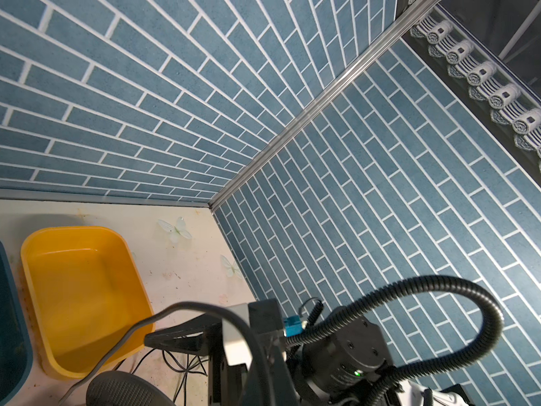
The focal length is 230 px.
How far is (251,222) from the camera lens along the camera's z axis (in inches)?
36.32

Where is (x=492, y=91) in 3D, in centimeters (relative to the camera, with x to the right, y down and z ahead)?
(56.6, -26.2, 61.9)

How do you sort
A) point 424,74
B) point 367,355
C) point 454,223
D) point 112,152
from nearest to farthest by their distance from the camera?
point 367,355, point 112,152, point 454,223, point 424,74

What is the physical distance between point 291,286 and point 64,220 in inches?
26.88

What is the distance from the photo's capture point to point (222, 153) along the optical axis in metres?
0.747

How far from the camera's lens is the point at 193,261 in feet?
2.269

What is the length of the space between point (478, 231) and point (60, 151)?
3.250 feet

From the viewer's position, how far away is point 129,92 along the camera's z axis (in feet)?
1.423

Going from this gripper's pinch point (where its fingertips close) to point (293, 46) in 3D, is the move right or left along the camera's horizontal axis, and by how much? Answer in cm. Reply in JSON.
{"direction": "right", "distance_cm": 5.5}

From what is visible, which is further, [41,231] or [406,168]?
[406,168]

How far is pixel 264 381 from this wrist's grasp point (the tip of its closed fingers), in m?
0.022

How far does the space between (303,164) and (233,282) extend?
0.466 metres

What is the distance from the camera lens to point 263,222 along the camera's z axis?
0.899 m

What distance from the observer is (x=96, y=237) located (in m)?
0.462

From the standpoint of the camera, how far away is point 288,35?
535 millimetres

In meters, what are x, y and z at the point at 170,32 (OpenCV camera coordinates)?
(-0.168, -0.262, 0.397)

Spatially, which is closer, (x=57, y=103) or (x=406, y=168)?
(x=57, y=103)

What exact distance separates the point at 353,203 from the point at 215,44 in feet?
1.826

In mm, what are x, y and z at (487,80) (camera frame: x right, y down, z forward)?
(556, -291, 626)

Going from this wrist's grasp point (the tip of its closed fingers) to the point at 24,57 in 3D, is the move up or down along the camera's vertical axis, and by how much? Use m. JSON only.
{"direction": "up", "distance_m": 0.244}

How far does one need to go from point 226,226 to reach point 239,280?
0.833ft

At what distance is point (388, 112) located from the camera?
722 millimetres

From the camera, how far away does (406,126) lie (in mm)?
697

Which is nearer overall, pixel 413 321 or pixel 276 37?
pixel 276 37

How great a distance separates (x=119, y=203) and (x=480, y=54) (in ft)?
3.373

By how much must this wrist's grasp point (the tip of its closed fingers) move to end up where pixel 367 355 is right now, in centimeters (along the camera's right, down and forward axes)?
(9.2, 7.3, 11.2)

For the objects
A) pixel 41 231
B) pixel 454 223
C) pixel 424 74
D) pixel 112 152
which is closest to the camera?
pixel 41 231
